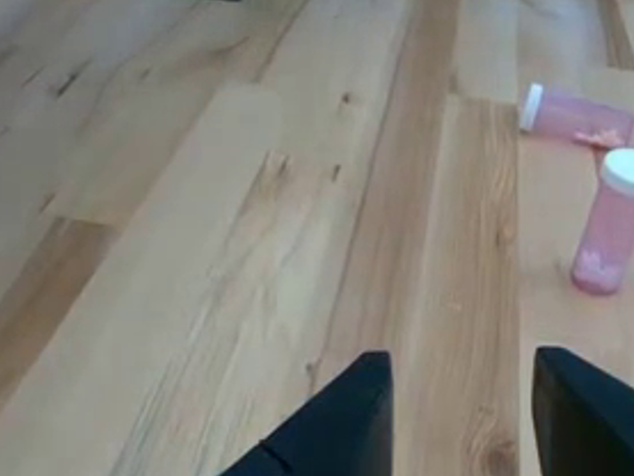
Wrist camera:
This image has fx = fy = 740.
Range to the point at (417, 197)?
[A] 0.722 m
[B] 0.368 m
[B]
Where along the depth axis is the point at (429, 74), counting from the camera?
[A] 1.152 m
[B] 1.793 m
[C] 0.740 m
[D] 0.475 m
[D]
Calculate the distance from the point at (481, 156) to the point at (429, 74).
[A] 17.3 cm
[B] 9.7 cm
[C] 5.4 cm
[B]
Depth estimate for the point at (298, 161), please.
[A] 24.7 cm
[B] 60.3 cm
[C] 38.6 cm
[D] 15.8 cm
[C]
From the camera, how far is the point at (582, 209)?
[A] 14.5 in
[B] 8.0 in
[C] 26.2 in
[A]
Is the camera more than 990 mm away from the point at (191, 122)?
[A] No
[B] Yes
[A]
